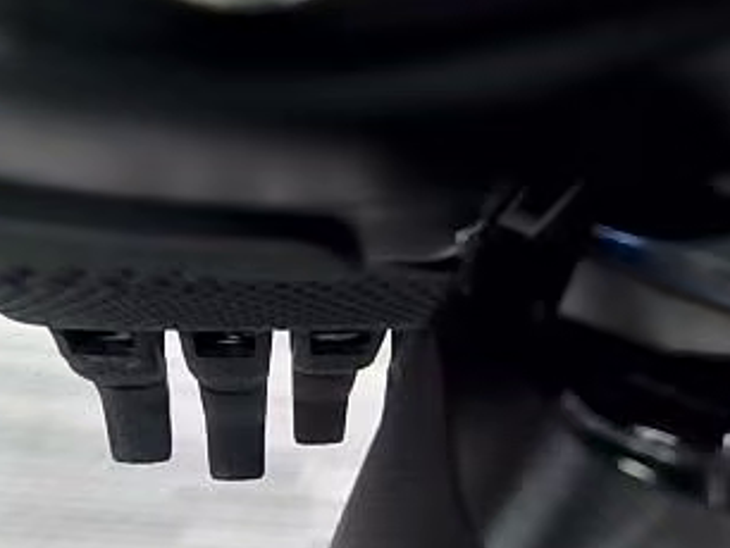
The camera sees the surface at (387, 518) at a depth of 3 inches.
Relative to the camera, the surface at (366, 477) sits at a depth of 3 inches.
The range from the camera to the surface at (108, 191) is 2 inches.
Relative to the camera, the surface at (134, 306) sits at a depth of 3 inches.
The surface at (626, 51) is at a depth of 2 inches.
